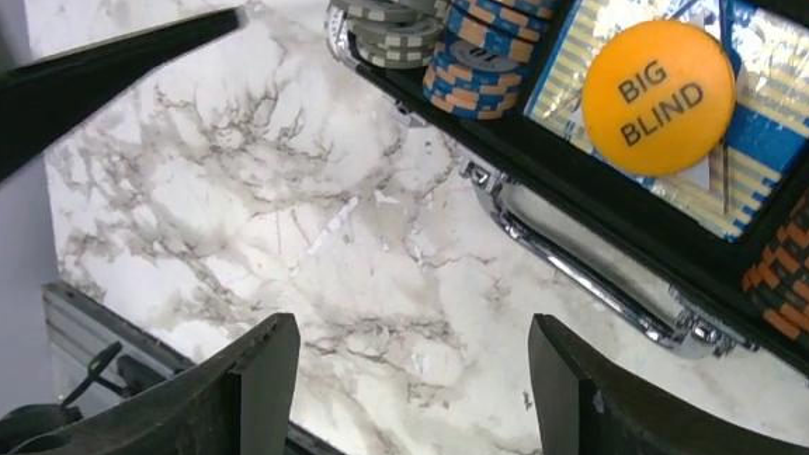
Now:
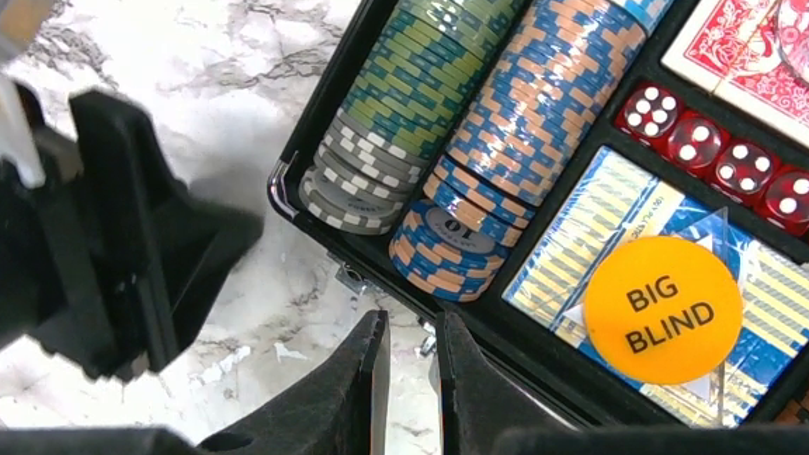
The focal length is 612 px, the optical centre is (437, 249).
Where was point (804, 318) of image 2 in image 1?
out of view
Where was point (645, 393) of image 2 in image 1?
[657, 194]
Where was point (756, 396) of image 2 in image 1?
[769, 184]
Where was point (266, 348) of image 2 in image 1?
[368, 197]
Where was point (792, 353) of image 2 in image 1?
[806, 131]
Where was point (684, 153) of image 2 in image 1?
out of view
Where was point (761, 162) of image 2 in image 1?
out of view
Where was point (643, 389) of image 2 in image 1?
[655, 189]
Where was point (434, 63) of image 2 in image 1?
out of view
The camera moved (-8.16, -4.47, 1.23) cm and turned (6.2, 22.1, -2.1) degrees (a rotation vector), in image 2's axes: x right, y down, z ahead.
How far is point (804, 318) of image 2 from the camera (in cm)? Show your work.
Same point in image 1: out of view, so can't triangulate
Depth by eye ≈ 19.5 cm
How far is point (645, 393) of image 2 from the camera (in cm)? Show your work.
Same point in image 1: (657, 194)
Lens distortion: small
With the camera's turn undone = (657, 194) rotated by (-6.2, -22.1, 2.1) degrees = (412, 266)
Disparity in x = 412 - 645 = -233 px
Pixels from centre = 412 - 437 = -25 px
Depth = (focal length * move right - pixels from centre * move ahead) / disparity = (612 * (-8.16) - (-25) * 1.23) / (-233) = (-4993.92 - (-30.75)) / (-233) = -4963.17 / (-233) = 21.3 cm
